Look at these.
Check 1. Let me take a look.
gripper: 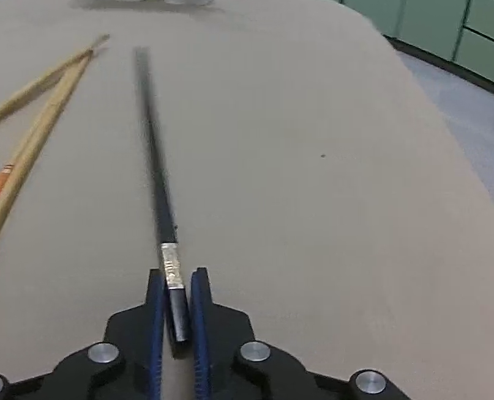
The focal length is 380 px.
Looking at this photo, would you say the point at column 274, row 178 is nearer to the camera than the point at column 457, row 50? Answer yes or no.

Yes

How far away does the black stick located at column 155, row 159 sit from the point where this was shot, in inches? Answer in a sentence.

In camera coordinates, the black stick located at column 155, row 159 has a depth of 7.1 in.

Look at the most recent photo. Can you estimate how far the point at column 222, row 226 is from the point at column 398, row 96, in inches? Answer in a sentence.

The straight-line distance between the point at column 398, row 96 and the point at column 222, row 226 is 7.9 in.

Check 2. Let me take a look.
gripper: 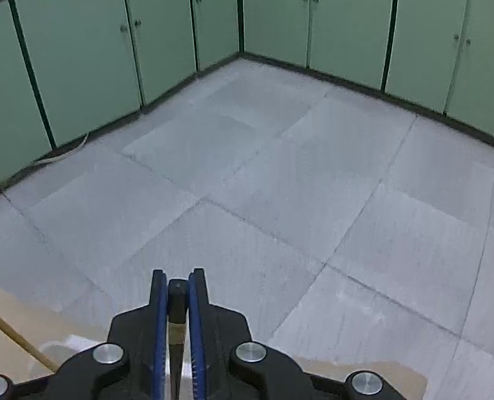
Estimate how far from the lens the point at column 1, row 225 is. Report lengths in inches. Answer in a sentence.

In this image, the depth of the point at column 1, row 225 is roughly 46.1 in.

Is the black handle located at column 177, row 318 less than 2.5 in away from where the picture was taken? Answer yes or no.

No

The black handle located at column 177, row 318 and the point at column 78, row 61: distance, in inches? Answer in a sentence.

The direct distance between the black handle located at column 177, row 318 and the point at column 78, row 61 works out to 59.1 in.

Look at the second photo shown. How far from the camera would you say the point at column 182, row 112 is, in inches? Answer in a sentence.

The depth of the point at column 182, row 112 is 70.0 in.

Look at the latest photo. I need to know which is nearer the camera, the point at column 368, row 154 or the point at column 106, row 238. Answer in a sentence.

In the comparison between the point at column 368, row 154 and the point at column 106, row 238, the closer to the camera is the point at column 106, row 238.

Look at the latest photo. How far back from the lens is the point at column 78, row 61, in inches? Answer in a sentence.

The range from the camera to the point at column 78, row 61 is 52.5 in.

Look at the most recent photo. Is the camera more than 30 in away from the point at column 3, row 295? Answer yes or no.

No

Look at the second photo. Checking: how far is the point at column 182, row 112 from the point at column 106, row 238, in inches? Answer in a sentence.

A straight line from the point at column 182, row 112 to the point at column 106, row 238 would be 33.3 in long.

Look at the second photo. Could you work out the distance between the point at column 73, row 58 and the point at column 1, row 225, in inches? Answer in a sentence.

The point at column 73, row 58 and the point at column 1, row 225 sit about 28.7 in from each other.

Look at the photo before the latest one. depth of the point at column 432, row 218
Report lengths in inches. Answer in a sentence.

The point at column 432, row 218 appears at a camera distance of 6.9 in.

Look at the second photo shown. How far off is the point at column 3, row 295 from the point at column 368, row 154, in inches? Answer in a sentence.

Measured in 3D, the distance from the point at column 368, row 154 to the point at column 3, row 295 is 57.2 in.

